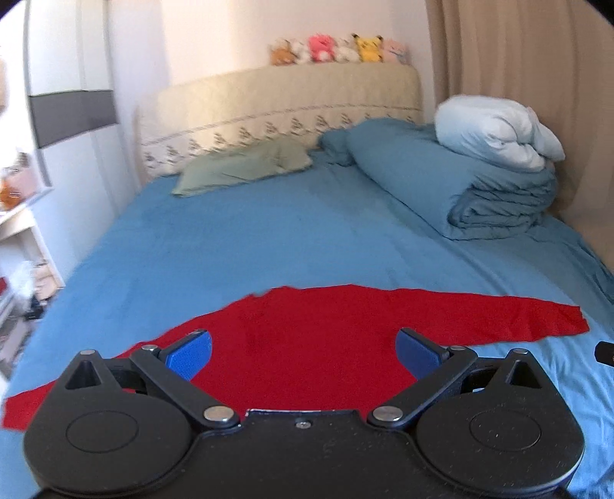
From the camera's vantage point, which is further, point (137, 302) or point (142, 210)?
point (142, 210)

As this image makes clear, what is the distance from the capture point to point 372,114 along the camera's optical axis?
60.33 inches

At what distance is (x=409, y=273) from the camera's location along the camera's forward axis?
57.0 cm

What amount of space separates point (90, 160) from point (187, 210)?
682mm

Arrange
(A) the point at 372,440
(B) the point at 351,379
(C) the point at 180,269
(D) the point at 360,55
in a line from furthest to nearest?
(D) the point at 360,55 → (C) the point at 180,269 → (B) the point at 351,379 → (A) the point at 372,440

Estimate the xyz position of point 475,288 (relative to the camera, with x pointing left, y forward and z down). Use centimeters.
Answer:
(-33.9, 50.6, 5.3)

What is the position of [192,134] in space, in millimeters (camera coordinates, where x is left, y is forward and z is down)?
(667, 1423, -735)

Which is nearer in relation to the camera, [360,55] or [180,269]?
[180,269]

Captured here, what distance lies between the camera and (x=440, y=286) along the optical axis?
1.714 ft

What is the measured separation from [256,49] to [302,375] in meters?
1.765

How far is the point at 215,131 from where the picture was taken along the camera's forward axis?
1.444m

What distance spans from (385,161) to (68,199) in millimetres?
1276

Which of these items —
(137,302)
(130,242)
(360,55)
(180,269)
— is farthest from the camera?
(360,55)

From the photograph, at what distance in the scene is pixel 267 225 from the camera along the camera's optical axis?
82.5 cm

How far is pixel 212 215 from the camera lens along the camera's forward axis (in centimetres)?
94.0

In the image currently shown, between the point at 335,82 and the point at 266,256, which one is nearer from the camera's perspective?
the point at 266,256

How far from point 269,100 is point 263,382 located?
1519mm

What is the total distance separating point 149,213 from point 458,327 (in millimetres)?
1122

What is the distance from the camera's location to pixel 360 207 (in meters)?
0.862

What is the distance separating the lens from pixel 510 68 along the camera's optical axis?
2.219 ft

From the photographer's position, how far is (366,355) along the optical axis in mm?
411

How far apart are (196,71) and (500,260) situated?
5.890ft

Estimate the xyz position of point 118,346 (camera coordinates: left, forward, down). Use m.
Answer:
(0.377, 0.452, 0.167)
